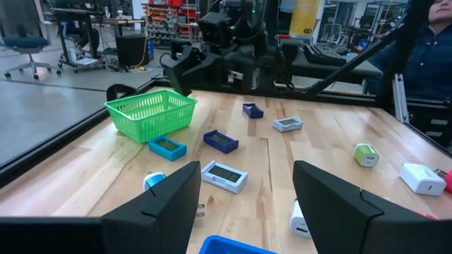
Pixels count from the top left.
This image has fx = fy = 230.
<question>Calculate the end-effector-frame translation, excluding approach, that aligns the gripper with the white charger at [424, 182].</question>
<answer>right 28.1cm, down 13.3cm</answer>
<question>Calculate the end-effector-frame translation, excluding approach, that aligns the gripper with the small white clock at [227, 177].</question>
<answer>left 1.2cm, down 12.5cm</answer>
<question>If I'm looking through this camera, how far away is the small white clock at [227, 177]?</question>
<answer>about 33.4cm</answer>
